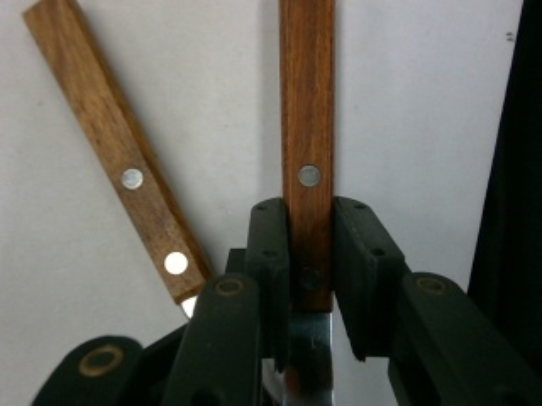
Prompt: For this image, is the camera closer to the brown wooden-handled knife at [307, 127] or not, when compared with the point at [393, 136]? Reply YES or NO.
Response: YES

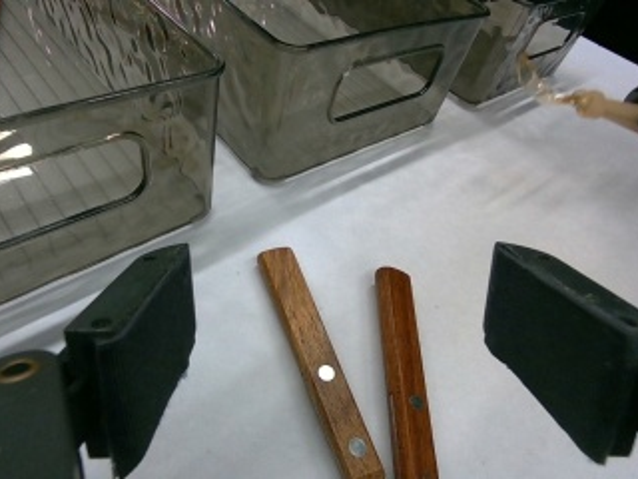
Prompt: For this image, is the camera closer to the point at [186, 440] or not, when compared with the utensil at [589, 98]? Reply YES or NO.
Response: YES

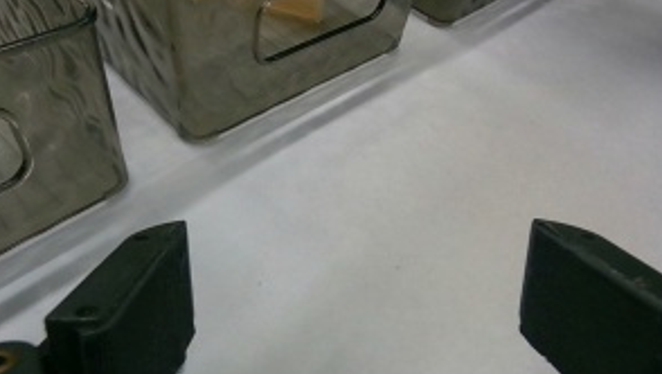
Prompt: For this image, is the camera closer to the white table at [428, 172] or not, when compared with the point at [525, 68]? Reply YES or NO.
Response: YES

